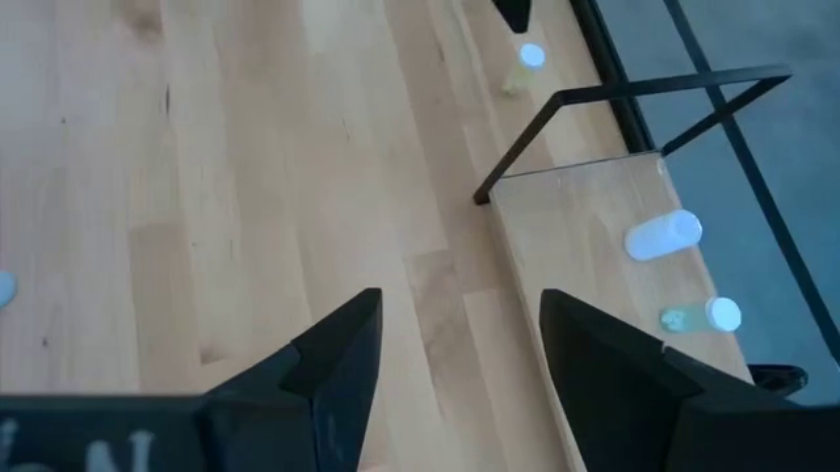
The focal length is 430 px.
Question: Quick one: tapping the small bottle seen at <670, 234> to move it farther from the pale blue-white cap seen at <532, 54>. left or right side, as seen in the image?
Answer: left

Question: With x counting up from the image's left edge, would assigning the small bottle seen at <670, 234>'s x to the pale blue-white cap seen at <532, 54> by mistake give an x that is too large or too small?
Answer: too large

